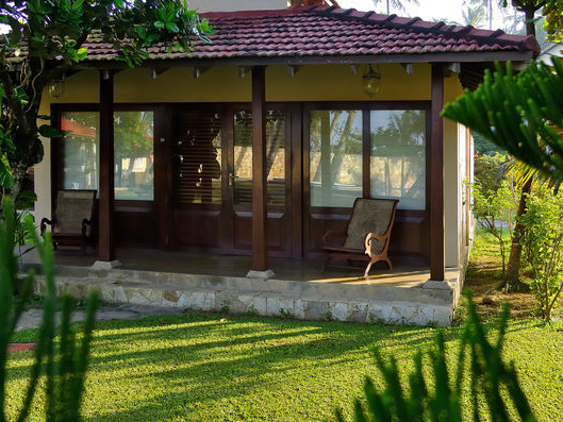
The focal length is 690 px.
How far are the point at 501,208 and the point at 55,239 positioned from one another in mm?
7551

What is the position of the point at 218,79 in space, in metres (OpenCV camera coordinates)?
(-1.09, -2.29, 11.86)

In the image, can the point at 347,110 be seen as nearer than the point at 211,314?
No

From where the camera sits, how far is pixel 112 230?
10.6m

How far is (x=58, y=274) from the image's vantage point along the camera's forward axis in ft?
34.7

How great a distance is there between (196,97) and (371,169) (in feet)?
10.9

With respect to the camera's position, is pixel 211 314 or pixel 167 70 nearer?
pixel 211 314

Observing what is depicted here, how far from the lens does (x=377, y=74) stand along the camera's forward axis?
1061 centimetres

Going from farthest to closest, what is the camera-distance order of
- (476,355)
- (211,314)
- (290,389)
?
(211,314)
(290,389)
(476,355)

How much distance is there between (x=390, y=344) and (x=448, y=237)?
350 centimetres

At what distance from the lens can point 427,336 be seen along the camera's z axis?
8223 millimetres

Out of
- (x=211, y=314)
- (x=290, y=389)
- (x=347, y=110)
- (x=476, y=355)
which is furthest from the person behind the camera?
(x=347, y=110)

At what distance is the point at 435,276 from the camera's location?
9056 millimetres

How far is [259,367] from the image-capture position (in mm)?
7091

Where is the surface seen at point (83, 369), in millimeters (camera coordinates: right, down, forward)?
(-308, 246, 1065)

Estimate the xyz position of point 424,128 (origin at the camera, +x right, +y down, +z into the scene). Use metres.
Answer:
(2.27, -1.32, 10.96)

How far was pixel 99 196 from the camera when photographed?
10.8m

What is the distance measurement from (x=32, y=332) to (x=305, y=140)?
213 inches

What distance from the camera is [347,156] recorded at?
11414 mm

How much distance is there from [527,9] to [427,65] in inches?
90.8

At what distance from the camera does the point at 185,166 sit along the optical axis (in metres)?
12.2

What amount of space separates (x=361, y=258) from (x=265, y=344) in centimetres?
245
